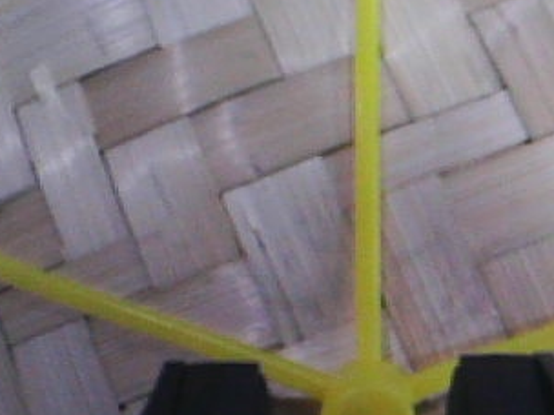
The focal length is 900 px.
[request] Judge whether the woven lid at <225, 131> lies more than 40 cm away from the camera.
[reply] No
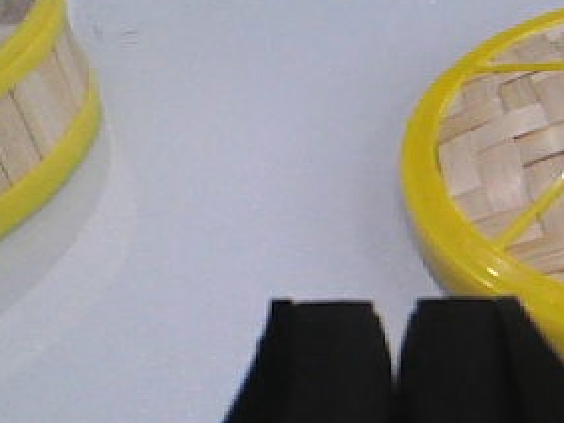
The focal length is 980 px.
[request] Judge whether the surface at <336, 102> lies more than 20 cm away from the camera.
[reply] Yes
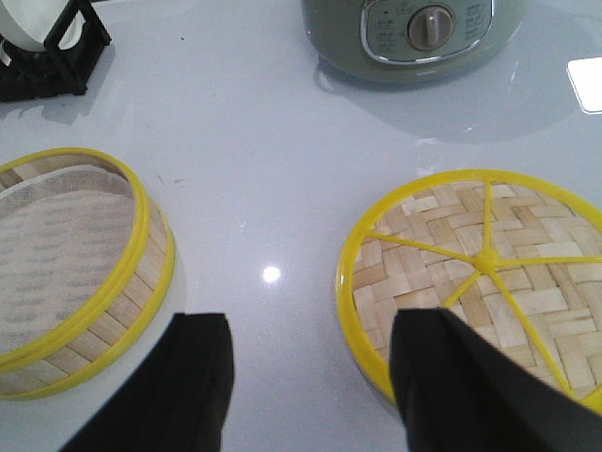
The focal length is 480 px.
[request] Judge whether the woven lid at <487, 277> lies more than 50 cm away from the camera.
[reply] No
